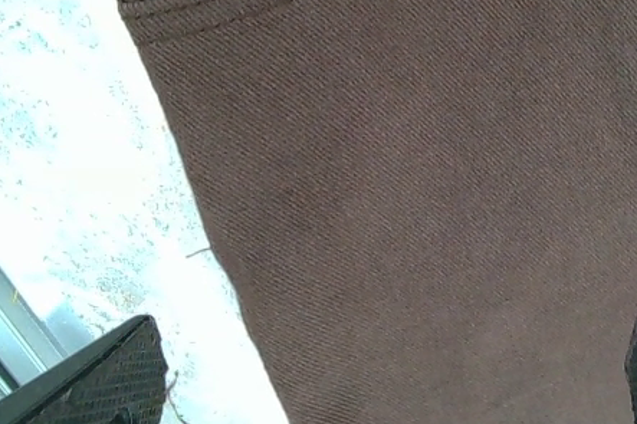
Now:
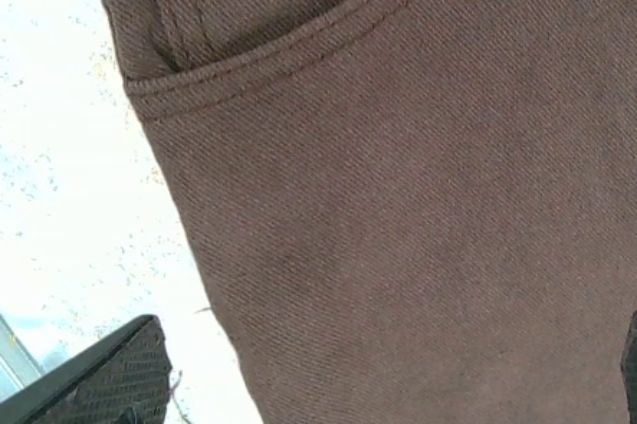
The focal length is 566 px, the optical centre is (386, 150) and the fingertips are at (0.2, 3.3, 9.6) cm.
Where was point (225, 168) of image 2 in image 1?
[224, 95]
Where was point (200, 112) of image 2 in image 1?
[198, 36]
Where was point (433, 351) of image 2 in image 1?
[437, 298]
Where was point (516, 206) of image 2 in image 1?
[523, 147]
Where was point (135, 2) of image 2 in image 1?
out of view
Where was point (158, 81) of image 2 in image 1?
[154, 2]
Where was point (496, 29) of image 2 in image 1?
out of view
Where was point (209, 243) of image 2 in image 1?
[207, 175]
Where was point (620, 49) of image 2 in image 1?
out of view
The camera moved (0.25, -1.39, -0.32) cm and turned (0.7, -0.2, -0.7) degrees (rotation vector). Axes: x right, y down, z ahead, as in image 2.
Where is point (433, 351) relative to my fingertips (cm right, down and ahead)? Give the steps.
Match in image 1: (437, 298)
Lens distortion: small
Without the rotation = (437, 298) rotated by (-0.7, 0.2, 0.7) degrees = (437, 306)
Parallax in y = 306 - 351 = -45 px
Pixels from centre = 306 - 150 = 156 px
Depth = (focal length · move down - pixels from centre · move ahead) / parallax = (566 · (-1.39) - 156 · (-0.32)) / (-45) = (-786.74 - (-49.92)) / (-45) = -736.82 / (-45) = 16.4 cm
Right of the camera = (x - centre x) · depth / focal length = (433 - 386) · 16.4 / 566 = 1.4 cm
Down from the camera = (y - centre y) · depth / focal length = (351 - 150) · 16.4 / 566 = 5.8 cm
From the fingertips = (right, down, depth) - fingertips = (1.4, 5.8, 16.4) - (0.2, 3.3, 9.6) = (1.2, 2.5, 6.8) cm
Would closing now pinch that exact spot? no
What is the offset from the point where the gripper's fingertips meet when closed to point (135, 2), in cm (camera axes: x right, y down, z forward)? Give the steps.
Match in image 1: out of view, so can't triangulate
Depth by eye ≈ 13.2 cm
Right of the camera = (x - centre x) · depth / focal length = (135 - 386) · 13.2 / 566 = -5.9 cm
Down from the camera = (y - centre y) · depth / focal length = (2 - 150) · 13.2 / 566 = -3.5 cm
From the fingertips = (right, down, depth) - fingertips = (-5.9, -3.5, 13.2) - (0.2, 3.3, 9.6) = (-6.1, -6.8, 3.6) cm
Would closing now pinch that exact spot? no
